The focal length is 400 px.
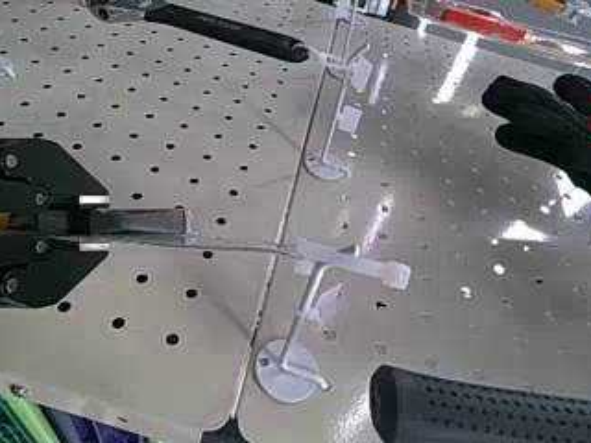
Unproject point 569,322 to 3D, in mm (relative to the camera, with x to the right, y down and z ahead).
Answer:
(180, 67, 273)

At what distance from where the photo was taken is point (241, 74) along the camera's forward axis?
39.3 centimetres

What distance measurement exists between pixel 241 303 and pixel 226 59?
0.284m

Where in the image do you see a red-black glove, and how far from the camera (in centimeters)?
(590, 139), 23.3 centimeters

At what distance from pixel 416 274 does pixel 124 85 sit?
0.280m

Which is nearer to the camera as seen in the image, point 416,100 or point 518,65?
point 416,100

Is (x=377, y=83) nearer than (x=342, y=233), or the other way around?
(x=342, y=233)

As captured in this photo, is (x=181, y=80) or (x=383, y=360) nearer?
(x=383, y=360)

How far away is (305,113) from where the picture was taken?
0.372 m

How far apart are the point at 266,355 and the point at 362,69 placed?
0.181m

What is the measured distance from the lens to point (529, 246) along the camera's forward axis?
1.039 feet

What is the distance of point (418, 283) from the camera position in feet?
0.865

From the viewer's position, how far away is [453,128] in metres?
0.416

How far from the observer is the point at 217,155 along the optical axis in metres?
0.302

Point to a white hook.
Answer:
(322, 259)

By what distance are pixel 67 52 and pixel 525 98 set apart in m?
0.369

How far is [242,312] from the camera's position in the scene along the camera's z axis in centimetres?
21.9

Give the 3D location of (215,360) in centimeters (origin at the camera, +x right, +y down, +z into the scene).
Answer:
(-4.1, 7.0, 19.7)

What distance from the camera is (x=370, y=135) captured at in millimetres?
372
